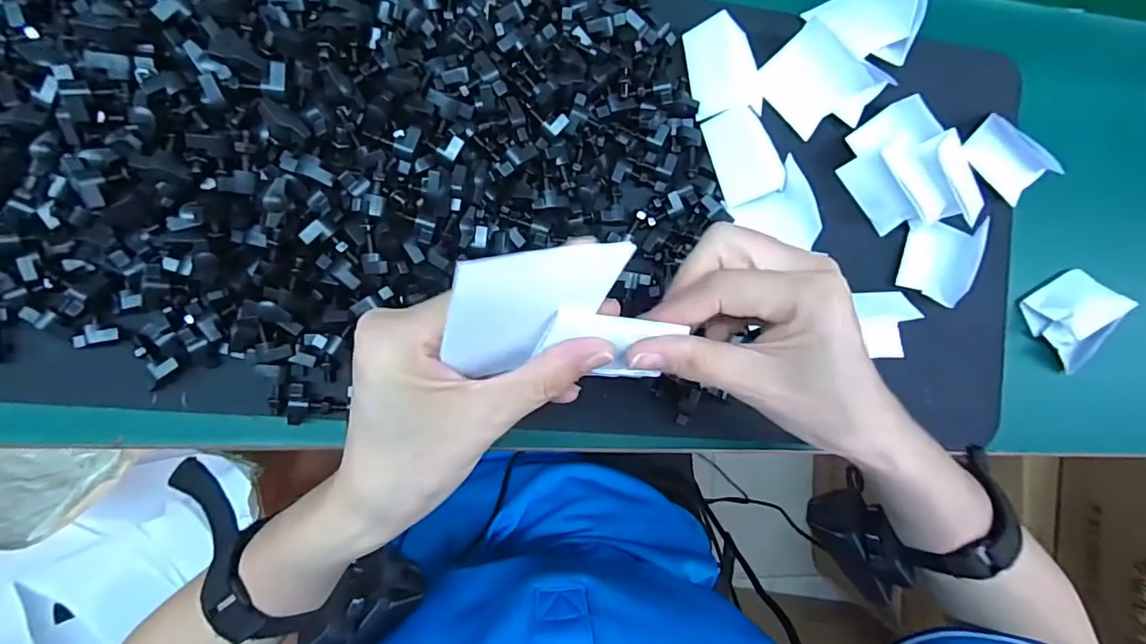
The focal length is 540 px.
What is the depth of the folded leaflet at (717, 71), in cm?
35.8
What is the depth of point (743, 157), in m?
0.36
